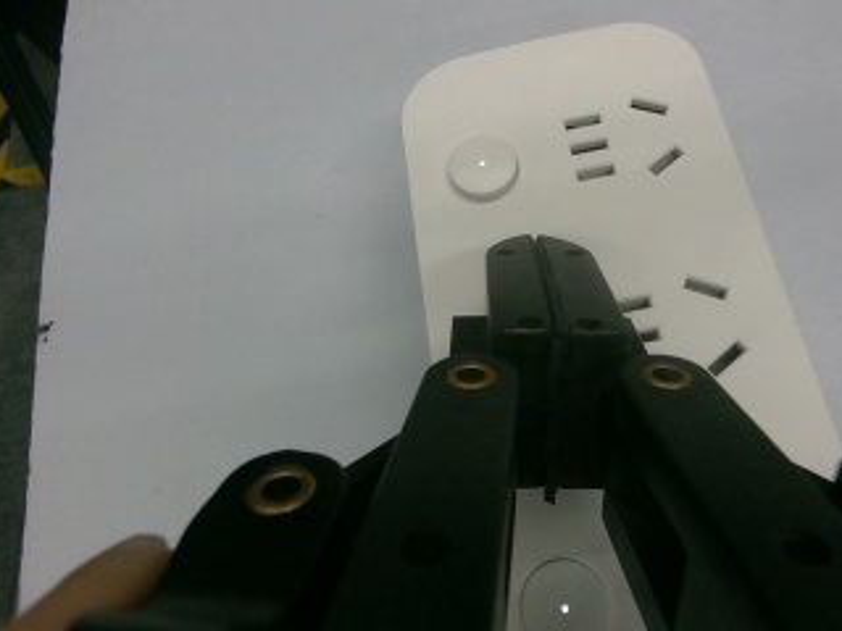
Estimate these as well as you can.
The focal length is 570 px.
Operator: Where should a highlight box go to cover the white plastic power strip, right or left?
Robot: right
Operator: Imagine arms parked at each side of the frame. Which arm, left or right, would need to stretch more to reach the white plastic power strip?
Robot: left
